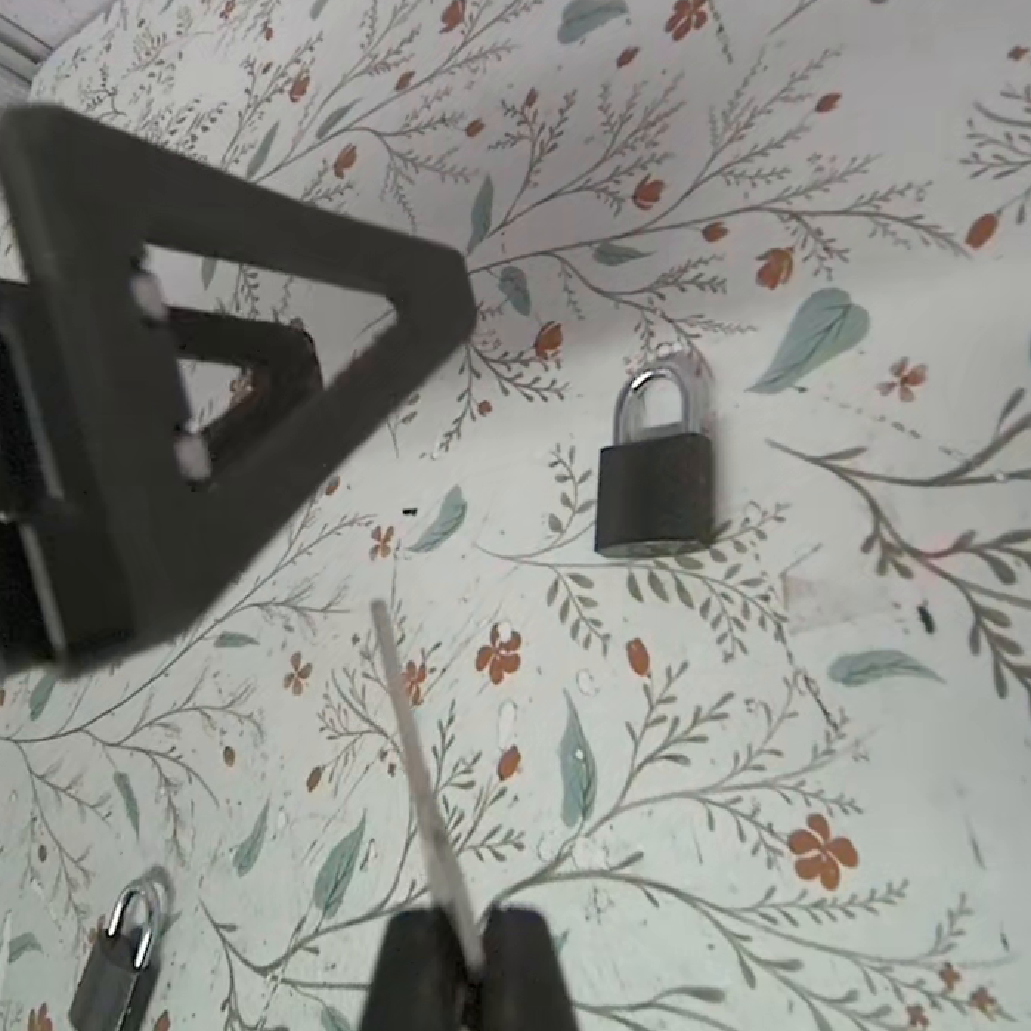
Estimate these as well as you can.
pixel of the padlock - (655, 468)
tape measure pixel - Tape measure not found
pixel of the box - Not in this picture
